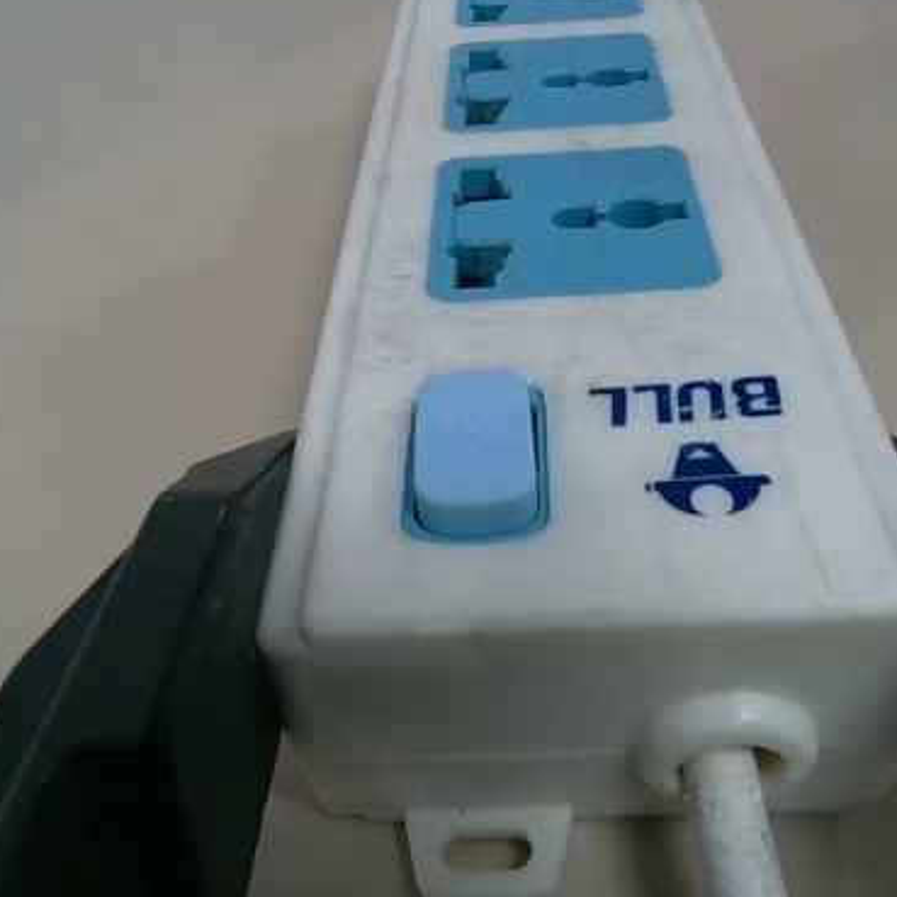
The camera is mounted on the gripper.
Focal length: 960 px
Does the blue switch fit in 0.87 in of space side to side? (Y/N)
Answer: Y.
